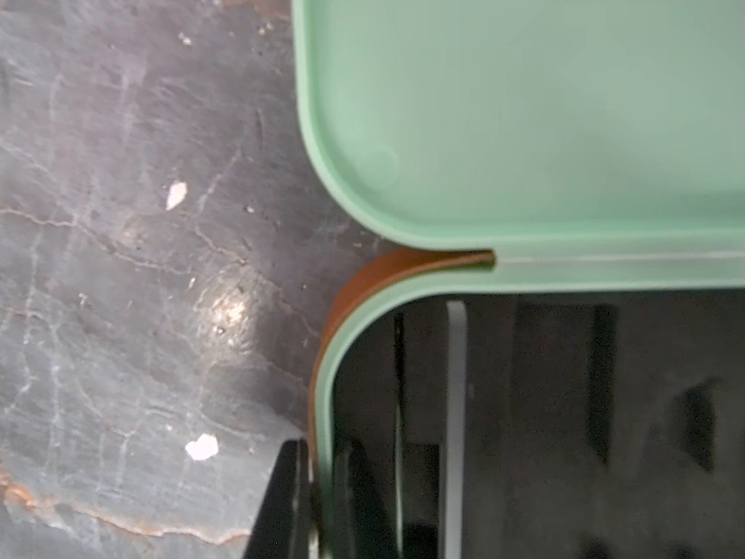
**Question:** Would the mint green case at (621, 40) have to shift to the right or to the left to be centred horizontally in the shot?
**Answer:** left

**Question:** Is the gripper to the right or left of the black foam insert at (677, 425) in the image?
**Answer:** left

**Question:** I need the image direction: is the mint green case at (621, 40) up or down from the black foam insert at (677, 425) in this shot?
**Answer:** up

